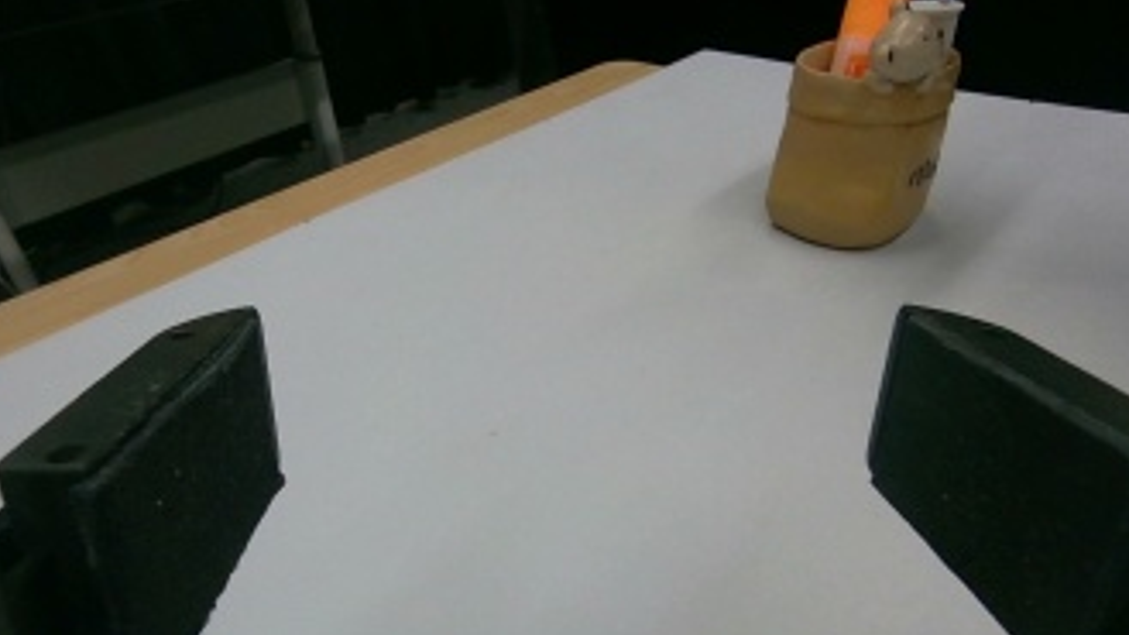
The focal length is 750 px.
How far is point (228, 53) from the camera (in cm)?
195.5
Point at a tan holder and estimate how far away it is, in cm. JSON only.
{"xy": [863, 135], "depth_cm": 32.6}
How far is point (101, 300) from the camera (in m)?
0.403
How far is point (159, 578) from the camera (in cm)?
7.4
